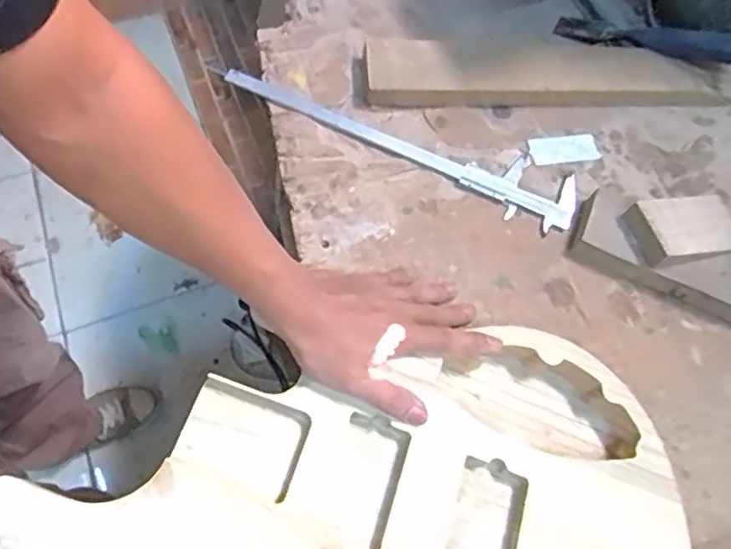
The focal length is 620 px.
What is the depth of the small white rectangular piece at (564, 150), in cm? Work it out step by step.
Opposite edges: (527, 153), (597, 146)
Actual size: about 7.6 cm
Apparent size = sqrt((597 - 527)^2 + (153 - 146)^2) = 70 px
Depth = focal length * actual size / apparent size = 620 * 7.6 / 70 = 67.3 cm
